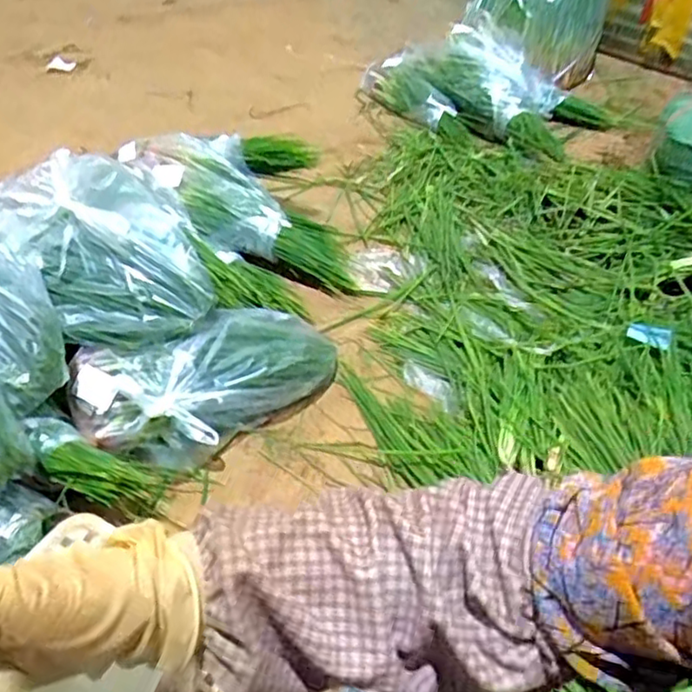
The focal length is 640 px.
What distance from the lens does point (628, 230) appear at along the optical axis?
1263 millimetres

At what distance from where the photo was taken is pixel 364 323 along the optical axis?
1257 millimetres

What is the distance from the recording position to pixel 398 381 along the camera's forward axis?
3.822ft

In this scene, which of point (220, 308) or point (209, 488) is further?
point (220, 308)

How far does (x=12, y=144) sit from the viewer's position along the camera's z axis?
1.859 metres

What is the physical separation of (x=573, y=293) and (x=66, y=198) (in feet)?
3.120

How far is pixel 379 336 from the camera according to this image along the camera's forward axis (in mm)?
1238

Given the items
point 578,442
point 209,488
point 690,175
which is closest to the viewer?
point 578,442

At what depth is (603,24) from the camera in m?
1.770

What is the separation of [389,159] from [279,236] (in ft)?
1.633

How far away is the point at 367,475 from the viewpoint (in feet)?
3.388

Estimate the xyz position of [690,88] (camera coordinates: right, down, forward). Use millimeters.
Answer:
(1003, -750, 1863)

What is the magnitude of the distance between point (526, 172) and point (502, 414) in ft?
2.443

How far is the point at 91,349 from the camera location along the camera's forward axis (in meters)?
1.041

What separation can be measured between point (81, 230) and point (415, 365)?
0.622m

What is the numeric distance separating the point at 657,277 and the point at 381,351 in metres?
0.545

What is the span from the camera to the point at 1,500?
852 millimetres

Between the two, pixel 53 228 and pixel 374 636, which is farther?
pixel 53 228

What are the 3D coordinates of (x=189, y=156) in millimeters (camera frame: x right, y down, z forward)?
(-345, -418, 1416)

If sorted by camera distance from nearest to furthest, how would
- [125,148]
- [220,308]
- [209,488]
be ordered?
[209,488] → [220,308] → [125,148]

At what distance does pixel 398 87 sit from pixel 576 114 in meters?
0.506

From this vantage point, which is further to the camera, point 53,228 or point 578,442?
point 53,228

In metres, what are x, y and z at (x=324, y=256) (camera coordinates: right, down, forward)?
(-0.044, -0.187, 1.328)
